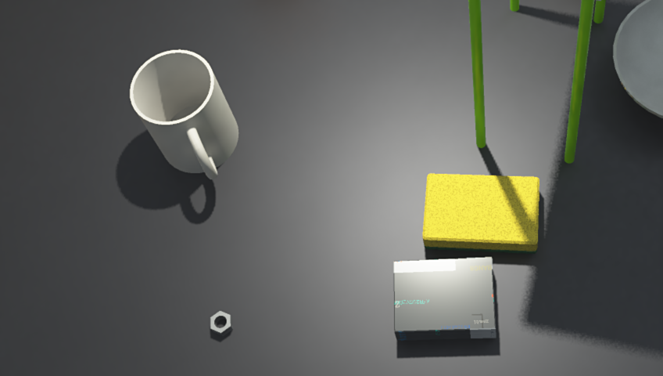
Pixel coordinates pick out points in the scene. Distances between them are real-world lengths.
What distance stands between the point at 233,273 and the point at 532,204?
29.8 centimetres

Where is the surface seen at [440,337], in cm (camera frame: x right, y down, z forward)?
(10.0, 13.7, 96.0)

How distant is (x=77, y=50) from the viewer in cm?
117.5

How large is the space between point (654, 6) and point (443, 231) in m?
0.32

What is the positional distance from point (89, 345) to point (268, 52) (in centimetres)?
36.4

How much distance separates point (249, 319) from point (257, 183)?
0.14 metres

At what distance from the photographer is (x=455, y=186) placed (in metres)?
1.00

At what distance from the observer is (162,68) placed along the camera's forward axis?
1.04 metres

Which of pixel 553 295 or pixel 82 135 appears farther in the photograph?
pixel 82 135

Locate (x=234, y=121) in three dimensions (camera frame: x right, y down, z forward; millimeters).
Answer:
(-100, -70, 1086)

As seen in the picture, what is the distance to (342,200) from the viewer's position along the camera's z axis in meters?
1.04

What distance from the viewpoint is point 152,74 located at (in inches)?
40.96

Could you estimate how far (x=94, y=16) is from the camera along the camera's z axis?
119.2 centimetres

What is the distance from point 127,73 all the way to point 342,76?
240 mm

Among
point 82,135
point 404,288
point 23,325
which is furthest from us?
point 82,135

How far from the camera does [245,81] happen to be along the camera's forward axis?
44.21 inches

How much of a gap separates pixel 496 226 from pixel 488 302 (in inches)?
2.98

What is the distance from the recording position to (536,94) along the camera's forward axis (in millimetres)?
1063

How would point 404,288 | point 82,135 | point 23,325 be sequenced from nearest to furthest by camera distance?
point 404,288
point 23,325
point 82,135

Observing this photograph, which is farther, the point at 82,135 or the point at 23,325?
the point at 82,135

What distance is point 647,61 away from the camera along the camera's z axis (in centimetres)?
105.5

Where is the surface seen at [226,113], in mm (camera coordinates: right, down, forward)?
(-105, -74, 1047)
